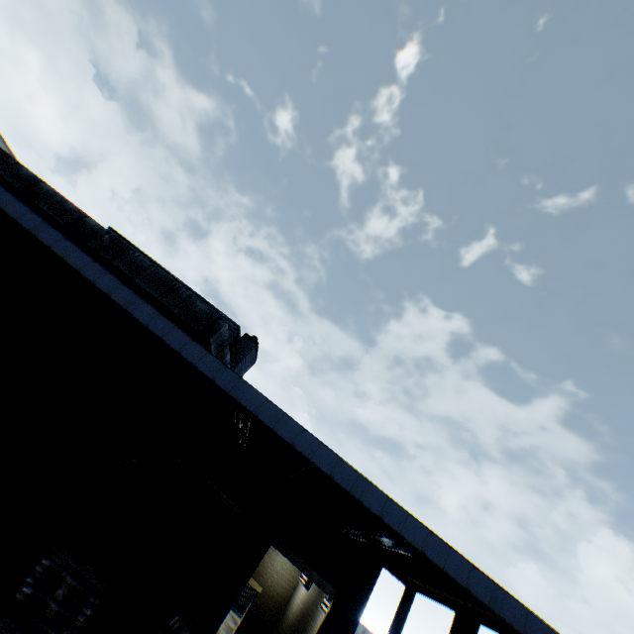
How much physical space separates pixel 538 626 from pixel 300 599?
11.3 meters

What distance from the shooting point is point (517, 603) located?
17.9 feet

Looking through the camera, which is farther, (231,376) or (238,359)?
(238,359)

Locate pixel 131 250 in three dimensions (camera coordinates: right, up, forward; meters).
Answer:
(-5.15, 1.86, 8.80)

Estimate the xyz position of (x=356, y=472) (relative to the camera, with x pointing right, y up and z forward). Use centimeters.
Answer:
(73, -291, 595)

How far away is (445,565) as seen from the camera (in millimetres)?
5508

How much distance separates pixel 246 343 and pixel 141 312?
6657mm

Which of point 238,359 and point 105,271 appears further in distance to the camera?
point 238,359

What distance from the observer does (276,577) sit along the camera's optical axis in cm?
1509

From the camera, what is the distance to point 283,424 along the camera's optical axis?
6.09m

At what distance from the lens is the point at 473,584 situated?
545cm

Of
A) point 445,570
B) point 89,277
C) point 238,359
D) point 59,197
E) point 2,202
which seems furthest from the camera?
point 238,359

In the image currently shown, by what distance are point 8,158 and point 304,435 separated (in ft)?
39.0

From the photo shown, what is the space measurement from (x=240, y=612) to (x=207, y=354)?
70.1 ft

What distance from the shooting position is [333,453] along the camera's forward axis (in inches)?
237

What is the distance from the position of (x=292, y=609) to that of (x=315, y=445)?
12410 millimetres

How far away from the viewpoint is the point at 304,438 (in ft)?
19.8

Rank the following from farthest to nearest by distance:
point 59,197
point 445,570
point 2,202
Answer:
point 59,197, point 2,202, point 445,570

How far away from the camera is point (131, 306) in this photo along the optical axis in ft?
21.7

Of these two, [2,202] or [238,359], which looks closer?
[2,202]

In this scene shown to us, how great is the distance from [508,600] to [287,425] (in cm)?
481

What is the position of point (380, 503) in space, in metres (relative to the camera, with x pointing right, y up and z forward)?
(1.16, -3.40, 5.77)

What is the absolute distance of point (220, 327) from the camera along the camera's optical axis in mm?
8234
